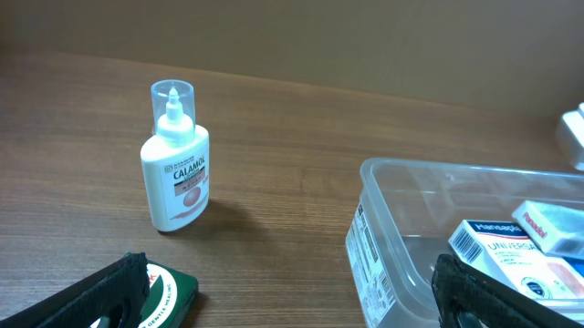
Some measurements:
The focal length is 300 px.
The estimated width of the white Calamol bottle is 5.7 centimeters.
